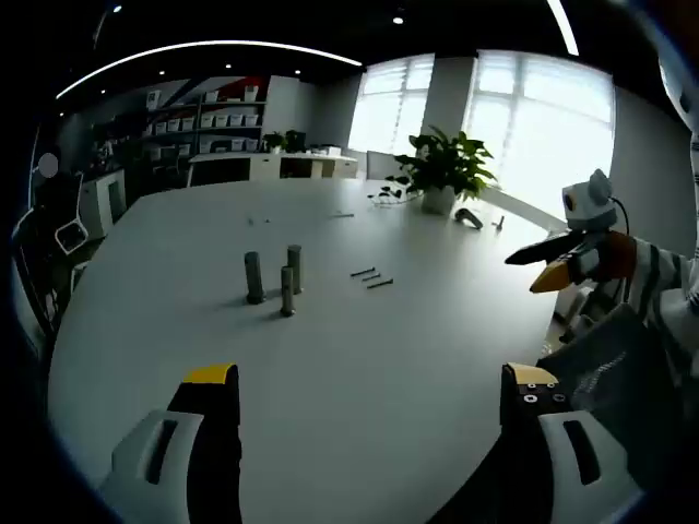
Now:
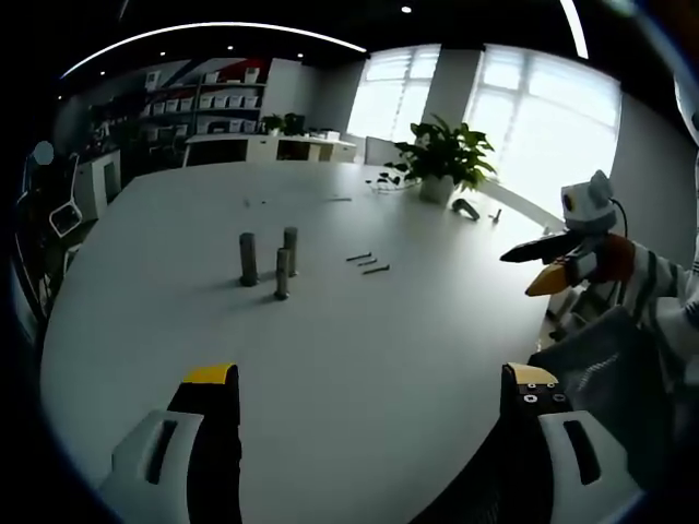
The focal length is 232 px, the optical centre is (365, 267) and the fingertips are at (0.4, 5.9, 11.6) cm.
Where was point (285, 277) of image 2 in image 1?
[290, 295]
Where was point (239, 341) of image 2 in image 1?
[245, 355]
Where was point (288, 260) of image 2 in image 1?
[293, 278]
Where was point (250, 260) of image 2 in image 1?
[255, 278]
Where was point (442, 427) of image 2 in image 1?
[449, 433]
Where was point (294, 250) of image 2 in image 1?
[298, 268]
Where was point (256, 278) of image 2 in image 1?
[262, 296]
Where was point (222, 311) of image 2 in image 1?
[228, 328]
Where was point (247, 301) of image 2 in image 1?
[253, 318]
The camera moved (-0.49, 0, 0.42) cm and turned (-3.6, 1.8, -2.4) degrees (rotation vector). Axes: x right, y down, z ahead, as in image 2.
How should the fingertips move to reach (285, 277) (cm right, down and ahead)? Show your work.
Match in image 1: (290, 295)
Lens distortion: small
Corrected for the turn = (290, 295) rotated by (3.6, -1.8, 2.4) degrees = (281, 277)
Disparity in x = 281 - 285 = -4 px, too small to triangulate
Estimated depth ≈ 24.8 cm
Right of the camera ≈ -9.0 cm
Down from the camera ≈ 1.1 cm
From the fingertips = (right, down, depth) - fingertips = (-9.0, 1.1, 24.8) - (0.4, 5.9, 11.6) = (-9.4, -4.8, 13.2) cm
Would closing now pinch that exact spot? no
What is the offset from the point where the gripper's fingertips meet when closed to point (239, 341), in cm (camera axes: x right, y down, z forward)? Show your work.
Match in image 1: (245, 355)
Lens distortion: too large to triangulate
Estimated depth ≈ 19.8 cm
Right of the camera ≈ -12.6 cm
Down from the camera ≈ 7.3 cm
From the fingertips = (right, down, depth) - fingertips = (-12.6, 7.3, 19.8) - (0.4, 5.9, 11.6) = (-13.0, 1.4, 8.2) cm
Would closing now pinch that exact spot? no
